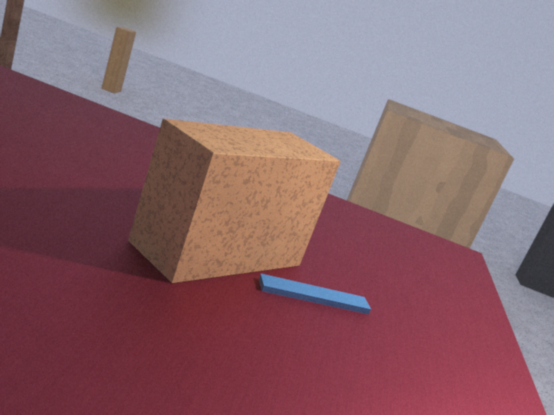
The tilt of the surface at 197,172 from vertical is 0 deg.
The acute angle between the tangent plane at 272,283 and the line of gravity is 89 deg.
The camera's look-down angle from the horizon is 19 deg.
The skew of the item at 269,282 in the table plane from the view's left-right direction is 10 deg.
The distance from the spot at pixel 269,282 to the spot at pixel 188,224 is 10.9 centimeters.
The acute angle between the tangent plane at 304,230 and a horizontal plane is 90 deg.
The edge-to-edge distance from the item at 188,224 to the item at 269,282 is 1.2 centimeters.
